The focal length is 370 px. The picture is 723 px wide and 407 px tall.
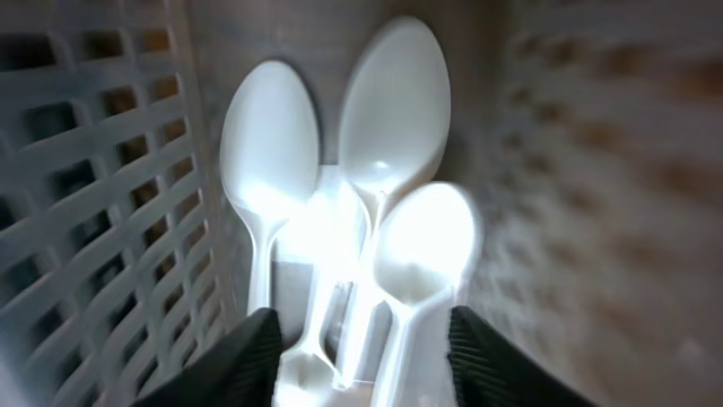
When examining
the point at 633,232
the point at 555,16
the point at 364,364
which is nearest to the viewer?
the point at 555,16

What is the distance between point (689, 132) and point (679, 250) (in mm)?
51

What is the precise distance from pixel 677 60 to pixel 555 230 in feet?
0.229

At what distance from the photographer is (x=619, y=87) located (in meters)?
0.126

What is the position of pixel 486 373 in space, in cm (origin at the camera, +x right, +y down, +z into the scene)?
(2.4, 3.3, 6.9)

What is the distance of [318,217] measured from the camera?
14.8 centimetres

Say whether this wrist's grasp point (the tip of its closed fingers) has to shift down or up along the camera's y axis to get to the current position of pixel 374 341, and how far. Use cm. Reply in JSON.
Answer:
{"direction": "down", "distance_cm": 3.0}

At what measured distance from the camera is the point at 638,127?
0.131 metres

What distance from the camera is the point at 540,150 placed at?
0.137 meters

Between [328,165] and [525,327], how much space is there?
0.395ft

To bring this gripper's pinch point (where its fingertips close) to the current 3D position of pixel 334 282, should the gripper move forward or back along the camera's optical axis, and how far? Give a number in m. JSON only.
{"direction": "forward", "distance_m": 0.064}

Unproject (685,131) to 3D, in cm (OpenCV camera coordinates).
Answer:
(11.7, -2.5, 13.0)

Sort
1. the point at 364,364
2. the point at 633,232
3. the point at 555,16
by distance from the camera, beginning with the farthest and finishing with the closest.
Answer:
the point at 364,364 > the point at 633,232 > the point at 555,16

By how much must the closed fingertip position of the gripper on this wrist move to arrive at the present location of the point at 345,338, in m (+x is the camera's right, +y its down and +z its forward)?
(-0.006, 0.029, 0.076)

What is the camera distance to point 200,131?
141mm

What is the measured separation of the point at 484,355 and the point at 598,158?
0.104 m

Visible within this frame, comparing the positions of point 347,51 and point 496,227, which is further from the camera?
point 496,227

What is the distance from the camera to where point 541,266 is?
0.515ft

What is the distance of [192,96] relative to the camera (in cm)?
13.6

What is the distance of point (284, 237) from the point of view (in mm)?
154

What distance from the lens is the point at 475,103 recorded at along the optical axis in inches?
5.15

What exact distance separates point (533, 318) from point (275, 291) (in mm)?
120

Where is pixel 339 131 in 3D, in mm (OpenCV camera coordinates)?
(-7, -26, 135)

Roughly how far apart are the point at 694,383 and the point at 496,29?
0.197 meters

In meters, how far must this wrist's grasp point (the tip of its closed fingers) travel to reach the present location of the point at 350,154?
0.064

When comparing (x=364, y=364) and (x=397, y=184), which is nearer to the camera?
(x=397, y=184)

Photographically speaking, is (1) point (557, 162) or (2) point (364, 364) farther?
(2) point (364, 364)
